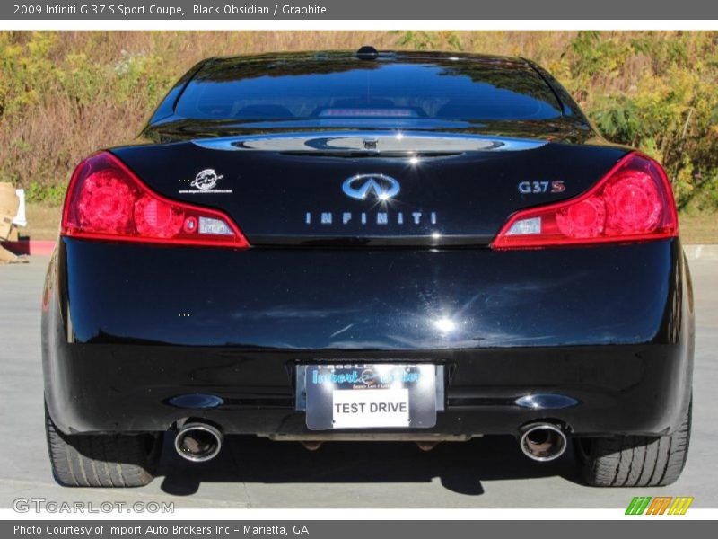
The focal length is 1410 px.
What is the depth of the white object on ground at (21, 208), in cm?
1462.5
